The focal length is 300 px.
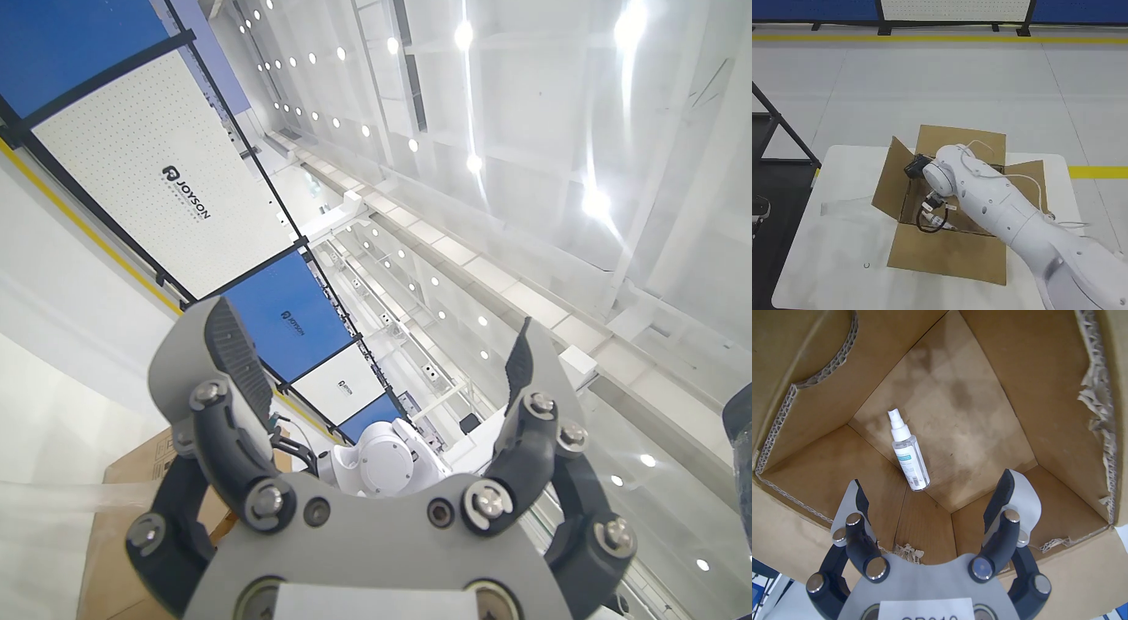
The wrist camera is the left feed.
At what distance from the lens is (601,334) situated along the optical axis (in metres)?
7.929

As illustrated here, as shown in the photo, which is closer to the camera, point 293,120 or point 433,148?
point 433,148

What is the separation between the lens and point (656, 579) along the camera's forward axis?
23.540 feet

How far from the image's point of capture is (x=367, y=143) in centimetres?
1259.4

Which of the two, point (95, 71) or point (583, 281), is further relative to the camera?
point (583, 281)

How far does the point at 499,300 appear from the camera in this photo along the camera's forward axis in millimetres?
10060

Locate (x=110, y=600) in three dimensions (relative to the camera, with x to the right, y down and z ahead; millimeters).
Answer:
(-299, 327, 295)

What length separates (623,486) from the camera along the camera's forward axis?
26.875 feet

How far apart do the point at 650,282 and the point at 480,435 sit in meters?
5.994

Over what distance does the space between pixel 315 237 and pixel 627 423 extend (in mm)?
12115

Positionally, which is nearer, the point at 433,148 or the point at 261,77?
the point at 433,148

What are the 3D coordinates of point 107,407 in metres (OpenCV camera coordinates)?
(-0.489, 0.179, 0.513)

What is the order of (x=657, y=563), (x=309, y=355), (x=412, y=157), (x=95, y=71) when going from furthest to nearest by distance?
1. (x=412, y=157)
2. (x=657, y=563)
3. (x=309, y=355)
4. (x=95, y=71)

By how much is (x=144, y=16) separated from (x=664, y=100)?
855.0cm

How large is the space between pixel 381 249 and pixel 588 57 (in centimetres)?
933.5

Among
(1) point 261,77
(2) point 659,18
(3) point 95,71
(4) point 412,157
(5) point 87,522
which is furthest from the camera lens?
(1) point 261,77

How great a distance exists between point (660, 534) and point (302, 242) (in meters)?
12.057

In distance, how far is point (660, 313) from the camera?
23.831ft

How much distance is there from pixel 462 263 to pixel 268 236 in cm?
918.1

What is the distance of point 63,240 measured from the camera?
4.892 feet

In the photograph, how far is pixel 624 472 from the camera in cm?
808.9

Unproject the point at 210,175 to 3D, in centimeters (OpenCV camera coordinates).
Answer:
(-115.9, -93.9, 199.1)

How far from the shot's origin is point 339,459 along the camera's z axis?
1.378 ft
